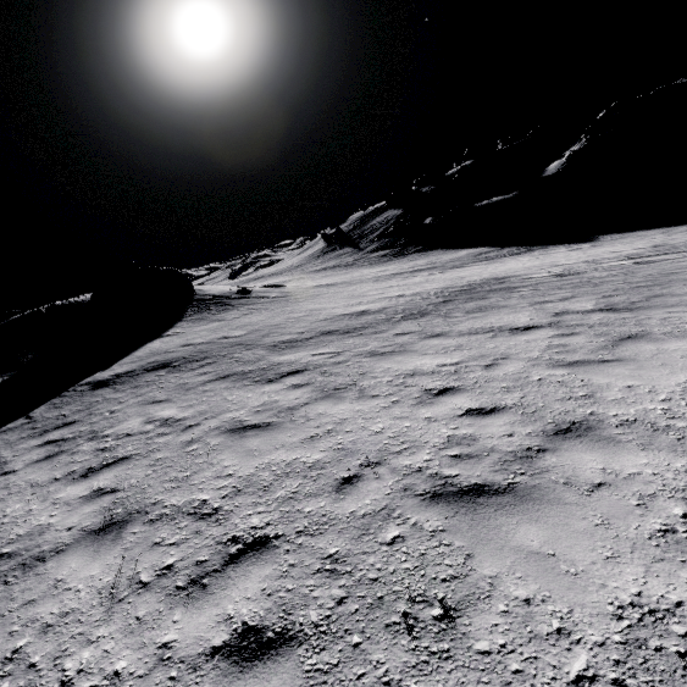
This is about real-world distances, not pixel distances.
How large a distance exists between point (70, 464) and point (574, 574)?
26.1 ft

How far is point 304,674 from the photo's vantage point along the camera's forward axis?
8.51 ft

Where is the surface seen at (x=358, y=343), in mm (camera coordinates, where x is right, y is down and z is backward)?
(386, 19, -11217)

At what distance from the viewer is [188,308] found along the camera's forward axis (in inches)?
988

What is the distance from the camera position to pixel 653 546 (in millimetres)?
3070

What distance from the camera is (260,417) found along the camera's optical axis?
282 inches

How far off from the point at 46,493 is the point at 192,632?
15.3ft

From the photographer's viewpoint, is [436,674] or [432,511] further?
[432,511]

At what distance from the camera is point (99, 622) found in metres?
3.34

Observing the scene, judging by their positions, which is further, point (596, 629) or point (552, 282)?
point (552, 282)

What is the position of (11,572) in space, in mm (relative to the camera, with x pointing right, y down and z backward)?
(-3891, 2688, -4298)

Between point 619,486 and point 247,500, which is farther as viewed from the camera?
point 247,500

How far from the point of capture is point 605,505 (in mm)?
3559

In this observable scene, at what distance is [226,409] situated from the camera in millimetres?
7988

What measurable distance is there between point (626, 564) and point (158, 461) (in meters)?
6.15

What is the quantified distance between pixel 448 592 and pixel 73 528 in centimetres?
479

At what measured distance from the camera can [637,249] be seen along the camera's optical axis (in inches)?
890

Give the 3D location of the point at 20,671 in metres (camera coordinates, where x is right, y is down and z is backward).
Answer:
(-2.69, 2.73, -3.02)

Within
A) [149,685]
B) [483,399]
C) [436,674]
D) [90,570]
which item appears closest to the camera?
[436,674]

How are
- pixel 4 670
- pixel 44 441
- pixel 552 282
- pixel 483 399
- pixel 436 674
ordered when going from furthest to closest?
pixel 552 282 → pixel 44 441 → pixel 483 399 → pixel 4 670 → pixel 436 674

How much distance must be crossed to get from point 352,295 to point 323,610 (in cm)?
1943

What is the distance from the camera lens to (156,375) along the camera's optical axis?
1235cm

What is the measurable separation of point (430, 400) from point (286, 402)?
9.43ft
